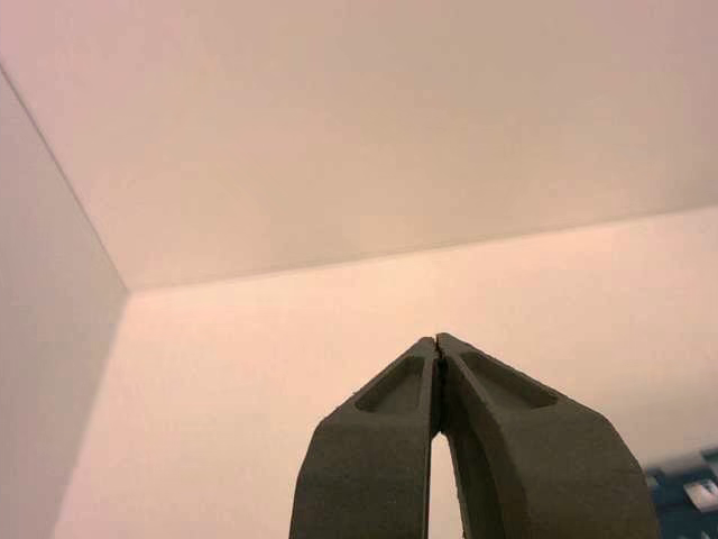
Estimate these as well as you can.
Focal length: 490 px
* **farther from camera (the spot at <148, 85> vs the spot at <488, 508>):** The spot at <148, 85>.
* **farther from camera (the spot at <39, 106> vs the spot at <402, 268>):** The spot at <402, 268>.
* **the spot at <554, 110> depth (from camera):** 55.3 cm.
* **camera depth of the spot at <645, 321>:** 55.0 cm.
